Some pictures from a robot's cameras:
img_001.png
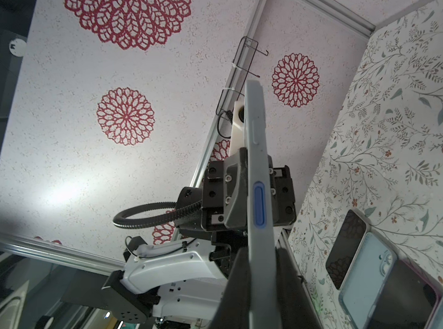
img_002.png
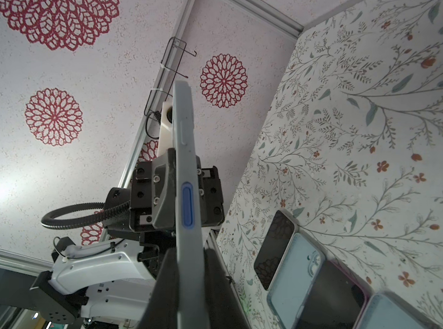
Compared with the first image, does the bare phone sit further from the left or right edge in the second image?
right
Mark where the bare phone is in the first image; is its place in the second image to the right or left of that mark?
left
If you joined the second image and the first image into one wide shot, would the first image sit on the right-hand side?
no
